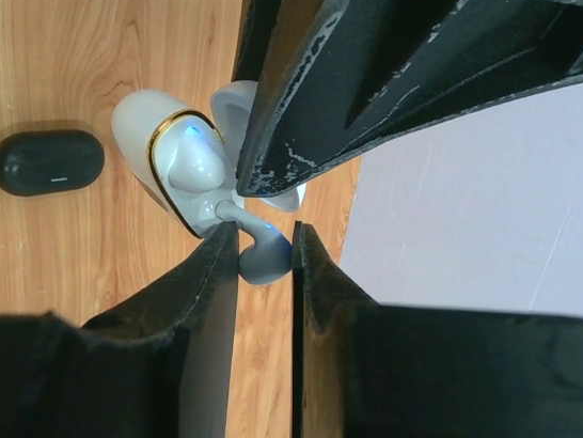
Do I correct left or right to get aligned with the black case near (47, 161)?

left

Along the approach direction, how far is the black case past the fingertips? (Unit: cm) Leave out the unit.

10.0

